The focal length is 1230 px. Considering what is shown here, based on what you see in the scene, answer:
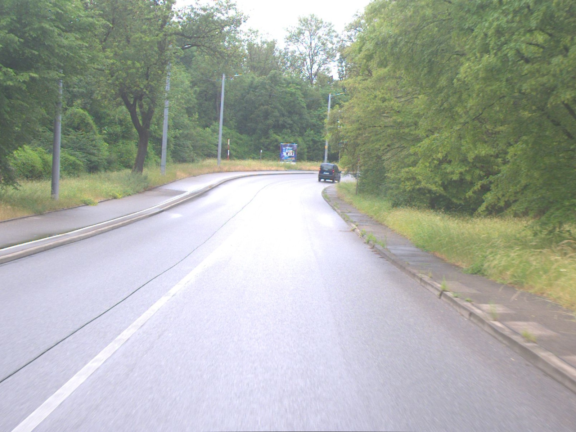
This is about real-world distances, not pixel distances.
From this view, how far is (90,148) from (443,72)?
55.2m

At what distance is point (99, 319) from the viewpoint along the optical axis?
14435 mm

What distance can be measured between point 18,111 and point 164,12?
27122mm

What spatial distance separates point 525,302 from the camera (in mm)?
16666

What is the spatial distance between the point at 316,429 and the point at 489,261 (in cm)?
1550

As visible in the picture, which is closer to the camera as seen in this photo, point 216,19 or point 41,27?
point 41,27

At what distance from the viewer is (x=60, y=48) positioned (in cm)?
3971

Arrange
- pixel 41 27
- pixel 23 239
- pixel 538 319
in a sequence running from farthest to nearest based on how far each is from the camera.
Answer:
pixel 41 27 > pixel 23 239 > pixel 538 319

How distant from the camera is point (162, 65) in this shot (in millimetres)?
66479

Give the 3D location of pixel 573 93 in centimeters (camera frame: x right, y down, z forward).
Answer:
(523, -224, 2253)

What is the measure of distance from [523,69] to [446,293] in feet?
21.8

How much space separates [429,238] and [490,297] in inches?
668

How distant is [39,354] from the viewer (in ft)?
38.0

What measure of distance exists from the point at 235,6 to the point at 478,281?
4942cm

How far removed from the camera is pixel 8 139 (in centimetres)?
3970

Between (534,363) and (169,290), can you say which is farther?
(169,290)

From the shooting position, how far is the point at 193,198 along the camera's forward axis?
59792mm

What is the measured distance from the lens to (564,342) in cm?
1217

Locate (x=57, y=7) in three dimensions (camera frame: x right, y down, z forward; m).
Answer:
(-7.30, -6.56, 39.03)

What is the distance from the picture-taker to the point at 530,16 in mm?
23548

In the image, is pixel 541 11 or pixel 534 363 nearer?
pixel 534 363

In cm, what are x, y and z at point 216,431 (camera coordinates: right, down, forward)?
(-46, 139, 806)

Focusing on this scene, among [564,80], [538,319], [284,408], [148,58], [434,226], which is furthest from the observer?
[148,58]
